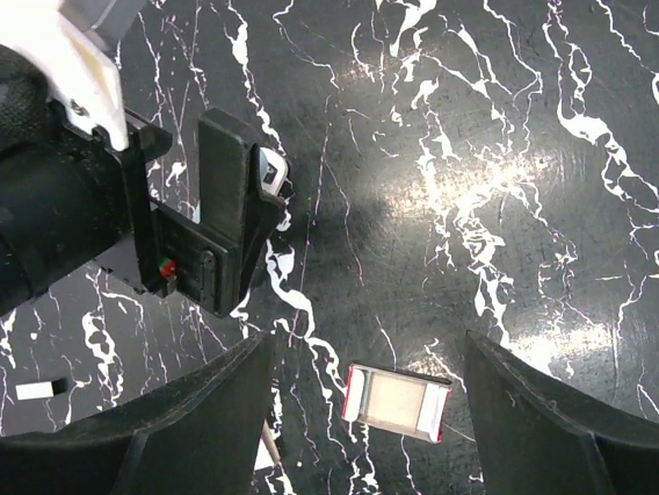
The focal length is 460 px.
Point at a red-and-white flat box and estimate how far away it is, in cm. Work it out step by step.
Pixel: (398, 402)
Endpoints: (346, 392), (442, 411)
Span in the image = √((442 - 346)² + (411 - 392)²) = 98 px
Actual span ≈ 6.7 cm
Distance = focal length × actual span / span in the image = 460 × 6.7 / 98 = 31.4 cm
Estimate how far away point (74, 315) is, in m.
0.37
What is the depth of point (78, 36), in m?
0.14
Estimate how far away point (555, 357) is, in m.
0.29
